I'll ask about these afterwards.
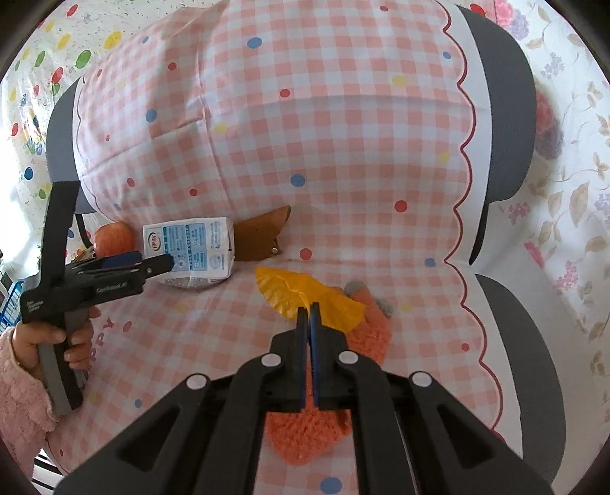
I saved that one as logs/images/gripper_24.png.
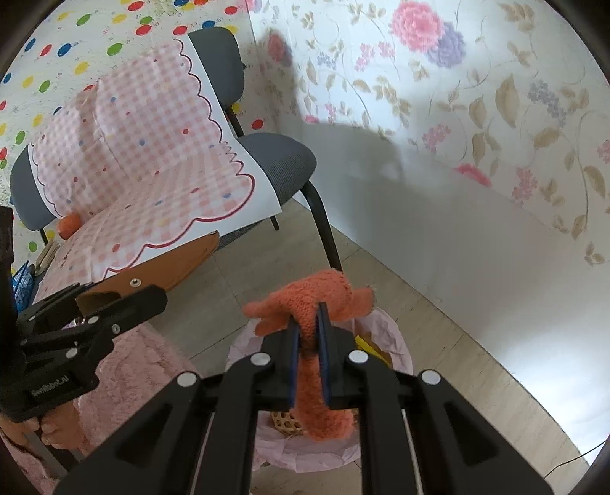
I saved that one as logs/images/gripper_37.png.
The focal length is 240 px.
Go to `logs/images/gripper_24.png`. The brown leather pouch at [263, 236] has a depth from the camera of 10.9 inches.
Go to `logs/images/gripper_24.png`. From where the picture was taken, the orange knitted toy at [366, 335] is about 7.0 inches away.
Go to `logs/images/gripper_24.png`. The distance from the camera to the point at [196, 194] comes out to 10.1 inches.
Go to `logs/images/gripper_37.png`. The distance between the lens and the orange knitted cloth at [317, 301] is 4.5 inches.
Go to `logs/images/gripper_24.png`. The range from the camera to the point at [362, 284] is 9.1 inches.
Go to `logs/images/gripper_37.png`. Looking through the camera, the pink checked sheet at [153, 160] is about 18.7 inches away.
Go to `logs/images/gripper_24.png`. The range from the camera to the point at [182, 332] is 8.0 inches.
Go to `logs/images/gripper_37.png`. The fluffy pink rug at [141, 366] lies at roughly 7.9 inches from the camera.
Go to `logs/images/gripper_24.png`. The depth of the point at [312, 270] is 10.7 inches.
